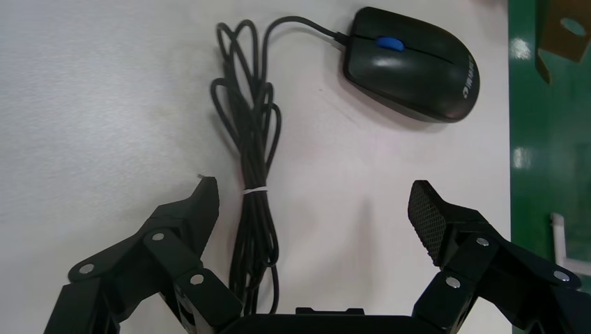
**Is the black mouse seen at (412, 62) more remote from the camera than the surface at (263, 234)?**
Yep.

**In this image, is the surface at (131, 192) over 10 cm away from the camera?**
Yep.

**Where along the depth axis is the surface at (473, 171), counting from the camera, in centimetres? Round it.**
25 cm.

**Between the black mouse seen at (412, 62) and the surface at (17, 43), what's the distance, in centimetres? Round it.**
23 cm.

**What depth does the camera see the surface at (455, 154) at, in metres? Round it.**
0.25 m.

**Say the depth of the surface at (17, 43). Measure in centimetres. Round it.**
15 cm.

